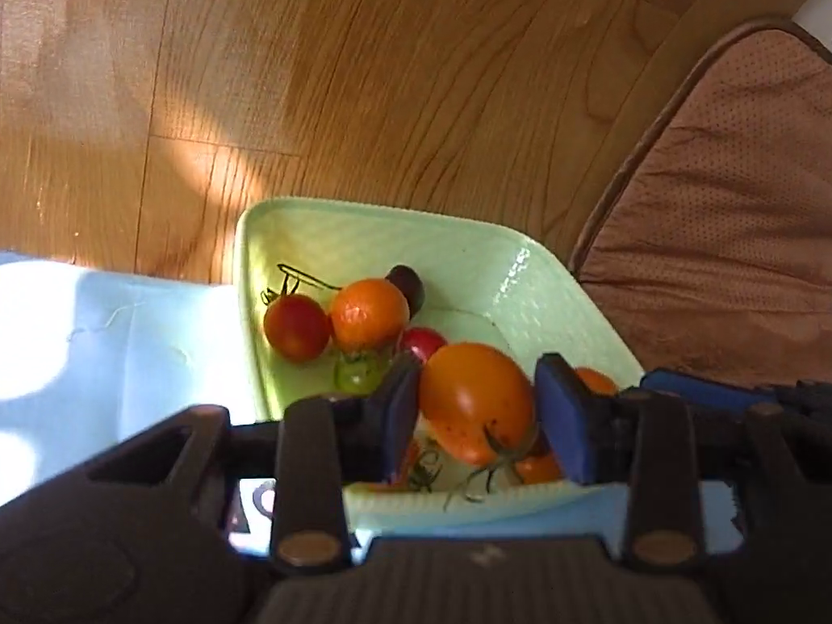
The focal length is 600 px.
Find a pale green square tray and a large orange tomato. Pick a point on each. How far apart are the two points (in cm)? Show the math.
Pale green square tray: at (520, 264), depth ≈ 34.1 cm
Large orange tomato: at (477, 399), depth ≈ 14.4 cm
Gap across the image ≈ 3.1 cm
Depth gap = 34.1 − 14.4 = 19.7 cm
Distance = √(gap across the image² + depth gap²) = √(3.1² + 19.7²) = 19.9 cm
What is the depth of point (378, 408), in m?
0.113
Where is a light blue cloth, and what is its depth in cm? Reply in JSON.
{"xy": [29, 344], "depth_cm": 19.6}
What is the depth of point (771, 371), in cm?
40.6
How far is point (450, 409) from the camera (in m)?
0.145
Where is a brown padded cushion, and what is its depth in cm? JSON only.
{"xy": [738, 224], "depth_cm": 45.4}
